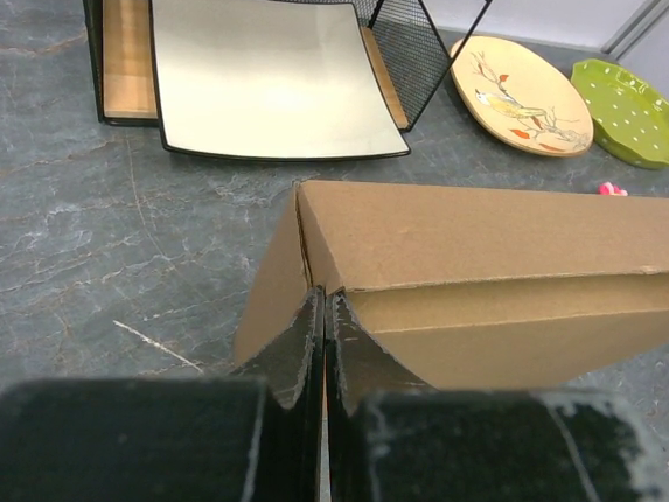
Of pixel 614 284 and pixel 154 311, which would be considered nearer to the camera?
pixel 614 284

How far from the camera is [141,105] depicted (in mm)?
375

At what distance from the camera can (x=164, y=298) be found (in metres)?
0.320

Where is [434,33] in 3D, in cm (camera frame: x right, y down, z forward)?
(9.4, -20.4, 42.4)

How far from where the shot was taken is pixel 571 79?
0.616m

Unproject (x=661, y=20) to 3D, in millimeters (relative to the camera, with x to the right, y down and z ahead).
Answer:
(513, -362, 709)

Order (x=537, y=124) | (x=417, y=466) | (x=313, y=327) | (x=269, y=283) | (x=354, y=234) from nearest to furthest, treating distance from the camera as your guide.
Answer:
(x=417, y=466) < (x=313, y=327) < (x=354, y=234) < (x=269, y=283) < (x=537, y=124)

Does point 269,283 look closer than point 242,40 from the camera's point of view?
Yes

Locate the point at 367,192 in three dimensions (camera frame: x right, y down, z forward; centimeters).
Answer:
(1.2, -2.3, 17.5)

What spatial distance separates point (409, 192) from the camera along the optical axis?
7.16 inches

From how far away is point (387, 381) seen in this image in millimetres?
78

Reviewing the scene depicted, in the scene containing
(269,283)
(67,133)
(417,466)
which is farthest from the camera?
(67,133)

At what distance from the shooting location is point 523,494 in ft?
0.097

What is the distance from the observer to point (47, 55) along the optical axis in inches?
15.33

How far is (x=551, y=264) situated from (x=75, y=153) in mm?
347

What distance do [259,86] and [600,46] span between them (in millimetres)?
665

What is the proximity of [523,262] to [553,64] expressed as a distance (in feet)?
2.075

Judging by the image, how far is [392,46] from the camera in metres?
0.492

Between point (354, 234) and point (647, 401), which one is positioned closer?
point (354, 234)

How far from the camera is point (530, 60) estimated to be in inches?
23.76

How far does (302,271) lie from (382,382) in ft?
0.289

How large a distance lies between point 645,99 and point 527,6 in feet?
0.730

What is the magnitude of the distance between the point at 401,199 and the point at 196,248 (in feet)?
0.703
